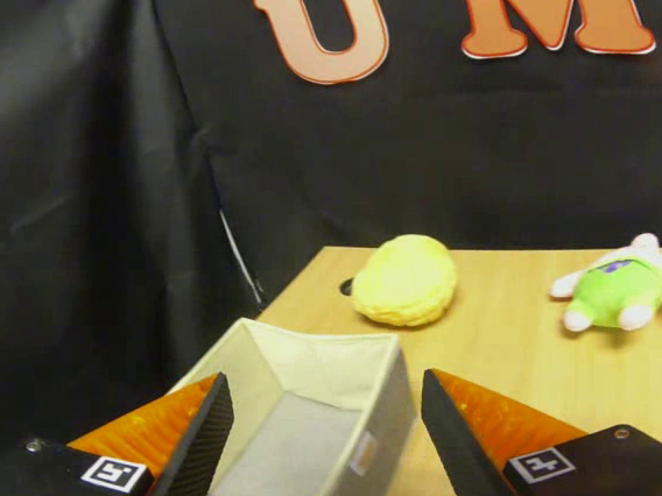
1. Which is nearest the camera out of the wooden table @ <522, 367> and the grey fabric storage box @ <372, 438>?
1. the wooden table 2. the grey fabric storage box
2.
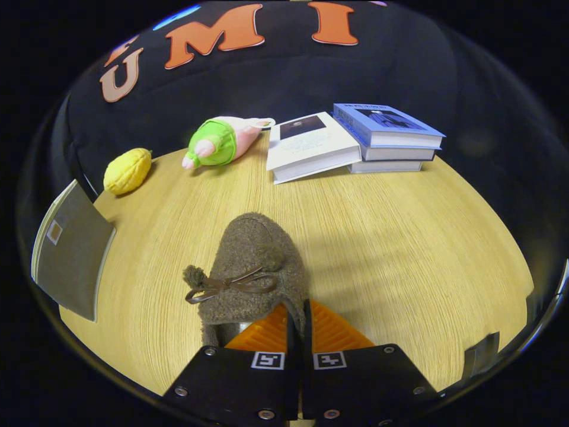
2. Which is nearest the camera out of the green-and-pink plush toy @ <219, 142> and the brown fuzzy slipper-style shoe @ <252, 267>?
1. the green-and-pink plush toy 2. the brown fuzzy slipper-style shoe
2.
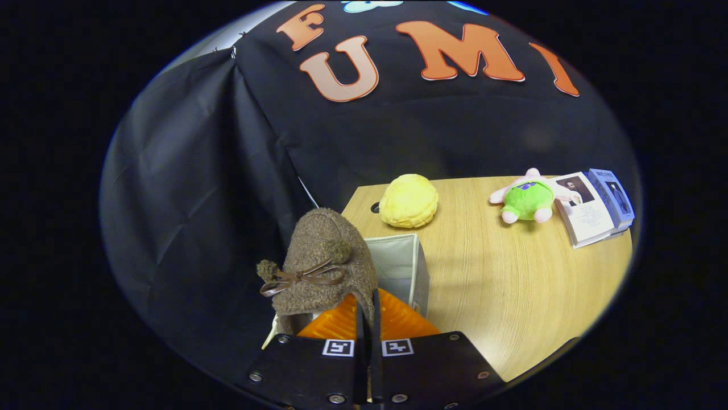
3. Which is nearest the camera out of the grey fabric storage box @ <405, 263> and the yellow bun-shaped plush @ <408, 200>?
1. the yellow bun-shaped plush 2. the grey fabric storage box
2.
